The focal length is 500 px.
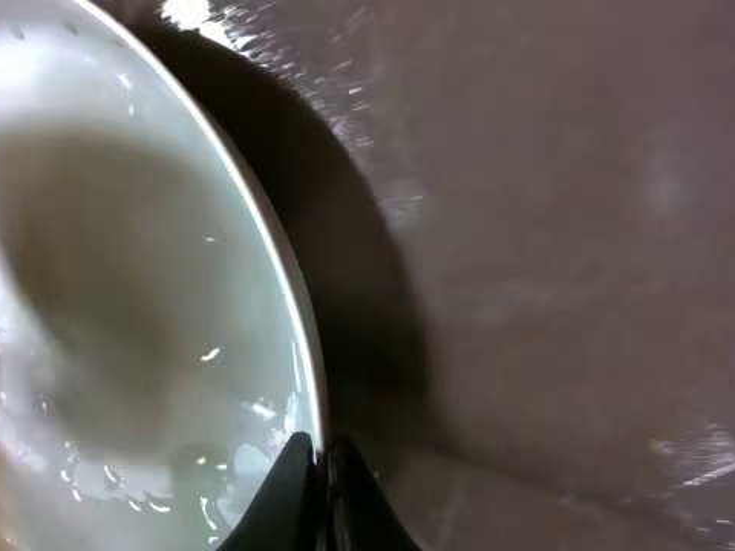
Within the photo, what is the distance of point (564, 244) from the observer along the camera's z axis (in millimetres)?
90

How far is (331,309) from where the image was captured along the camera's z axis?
0.344 ft

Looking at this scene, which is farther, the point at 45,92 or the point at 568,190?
the point at 45,92

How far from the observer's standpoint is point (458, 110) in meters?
0.09

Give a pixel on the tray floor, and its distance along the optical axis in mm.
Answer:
(570,230), 89 mm

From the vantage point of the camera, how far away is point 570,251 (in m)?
0.09

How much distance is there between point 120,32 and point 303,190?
1.99 inches

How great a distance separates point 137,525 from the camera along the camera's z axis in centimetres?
13.5

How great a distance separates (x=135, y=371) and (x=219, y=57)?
0.08 metres

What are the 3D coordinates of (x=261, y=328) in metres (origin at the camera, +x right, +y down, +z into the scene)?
(-0.024, 0.012, 0.108)

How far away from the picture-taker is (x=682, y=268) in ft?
0.28

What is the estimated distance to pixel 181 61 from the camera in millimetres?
105

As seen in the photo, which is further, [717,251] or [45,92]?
[45,92]

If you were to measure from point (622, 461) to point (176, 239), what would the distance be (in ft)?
0.33

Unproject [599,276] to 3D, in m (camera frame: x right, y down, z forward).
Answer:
(0.039, 0.000, 0.089)

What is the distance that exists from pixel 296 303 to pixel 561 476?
6.0cm

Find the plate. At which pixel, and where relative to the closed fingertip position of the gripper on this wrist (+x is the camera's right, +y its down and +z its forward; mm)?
[111, 293], offset (-57, -30, 29)

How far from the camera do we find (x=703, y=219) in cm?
8.3

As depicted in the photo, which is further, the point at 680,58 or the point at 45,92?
the point at 45,92
